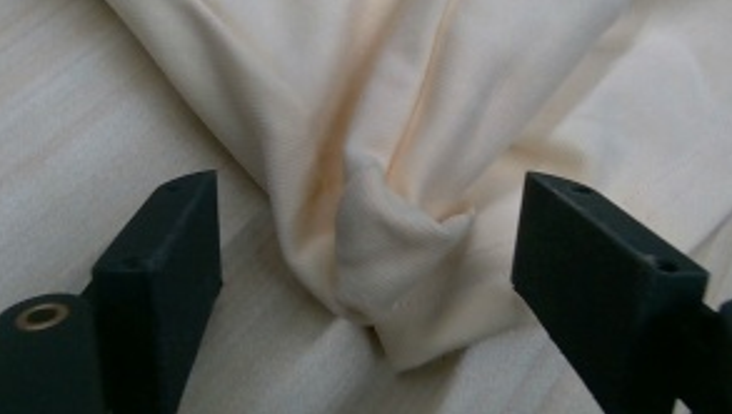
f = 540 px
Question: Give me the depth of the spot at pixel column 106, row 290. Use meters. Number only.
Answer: 0.063

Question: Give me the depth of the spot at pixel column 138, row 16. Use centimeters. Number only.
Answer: 9.3

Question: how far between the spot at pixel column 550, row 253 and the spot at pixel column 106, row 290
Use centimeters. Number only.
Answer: 6.5

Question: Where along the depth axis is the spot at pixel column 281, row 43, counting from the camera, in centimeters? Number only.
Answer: 9.8

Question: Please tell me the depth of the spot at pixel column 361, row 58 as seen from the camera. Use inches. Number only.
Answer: 4.1

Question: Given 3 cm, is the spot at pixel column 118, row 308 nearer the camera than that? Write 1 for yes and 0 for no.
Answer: 0

